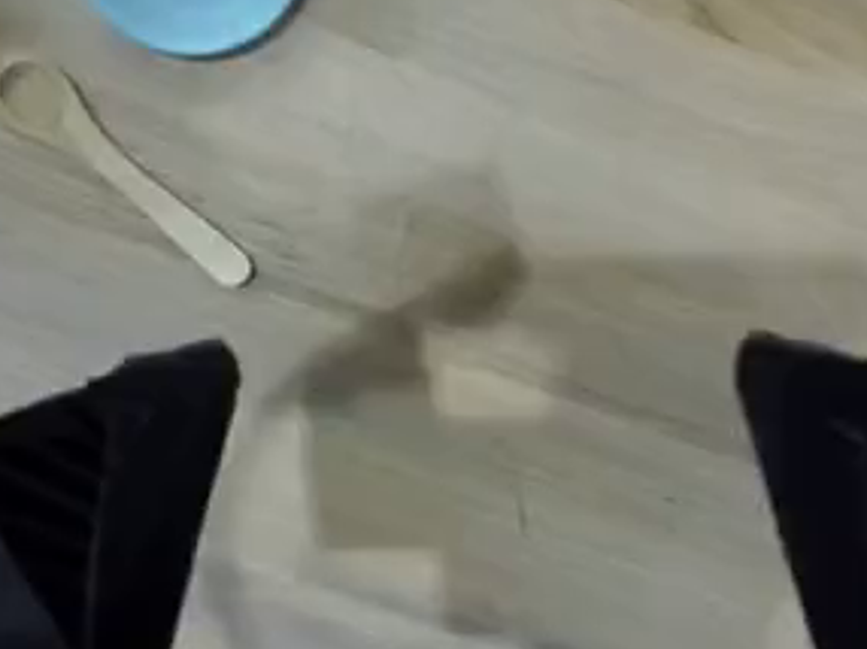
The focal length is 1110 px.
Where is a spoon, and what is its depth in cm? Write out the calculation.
Location: (43, 104)
Edges: (5, 67), (221, 284)
Size in the image = sqrt((221 - 5)^2 + (284 - 67)^2) = 306 px
True size: about 10.6 cm
Depth = focal length * true size / size in the image = 1110 * 10.6 / 306 = 38.5 cm
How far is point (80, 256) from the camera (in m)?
0.382
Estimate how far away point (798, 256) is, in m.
0.391
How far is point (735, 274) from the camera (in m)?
0.391
